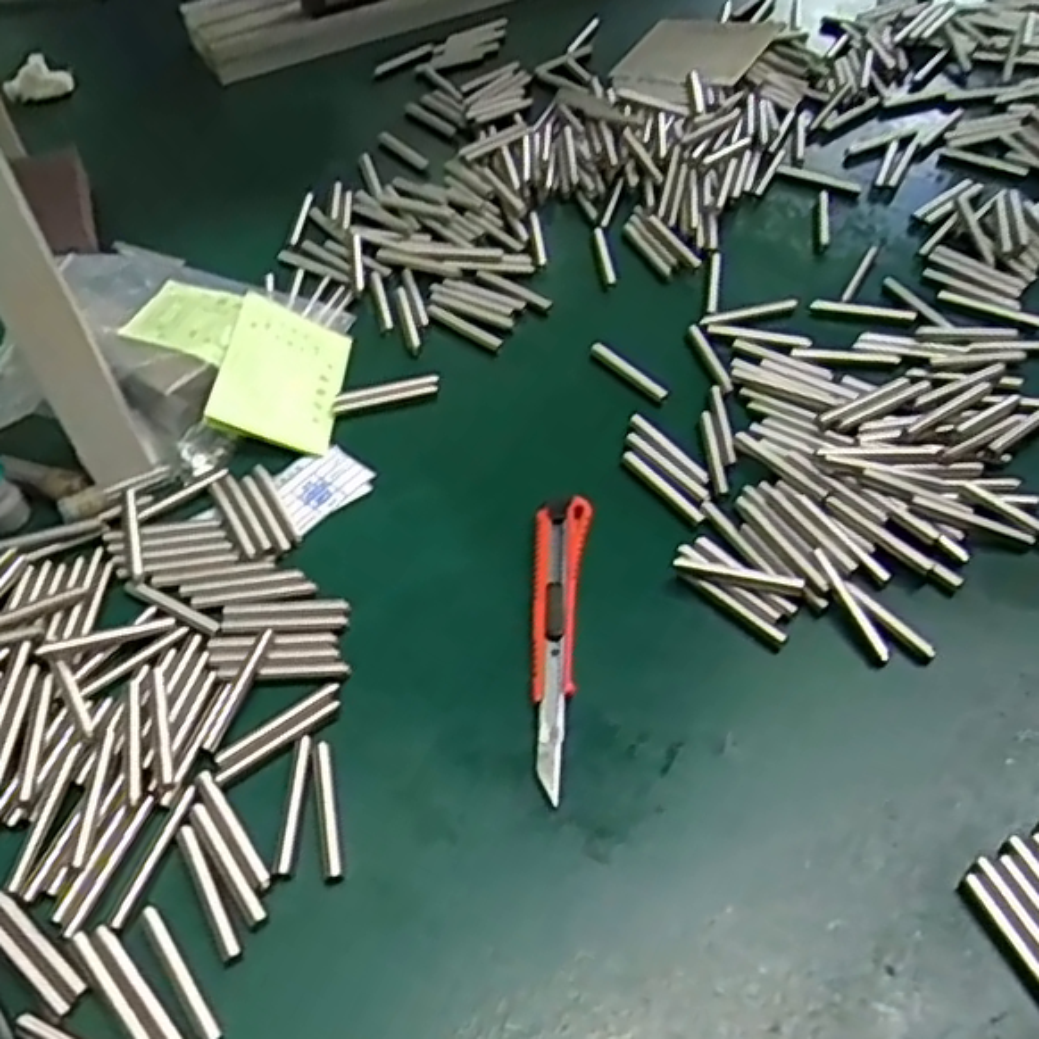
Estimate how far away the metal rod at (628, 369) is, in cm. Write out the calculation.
Edges: (590, 346), (665, 400)
Real span parallel to the image plane ≈ 5.1 cm
Span in the image = √((665 − 590)² + (400 − 346)²) = 92 px
Focal length ≈ 990 px
Depth = focal length × real span ÷ span in the image = 990 × 5.1 ÷ 92 = 54.9 cm
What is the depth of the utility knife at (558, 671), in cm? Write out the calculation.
Edges: (573, 495), (544, 794)
Real span parallel to the image plane ≈ 13.3 cm
Span in the image = √((573 − 544)² + (794 − 495)²) = 300 px
Depth = focal length × real span ÷ span in the image = 990 × 13.3 ÷ 300 = 43.9 cm
